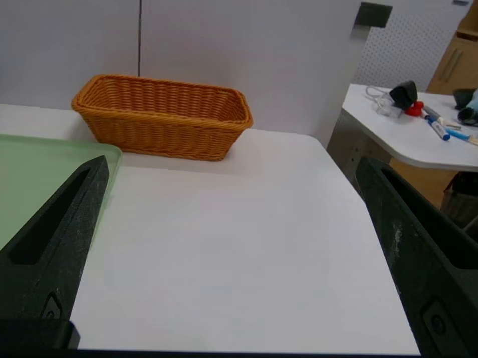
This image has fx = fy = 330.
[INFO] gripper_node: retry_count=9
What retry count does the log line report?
9 retries
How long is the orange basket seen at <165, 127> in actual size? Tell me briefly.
27 cm or so.
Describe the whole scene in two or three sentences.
A brown-orange woven basket sits at the back of a white table, with a flat pale green item to the left. Dark gripper fingers frame the view on both sides. On the right, another white surface holds a clutter of small items, including something black, something red and some blue pieces.
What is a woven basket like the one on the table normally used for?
It is normally used for holding, storing or carrying things.
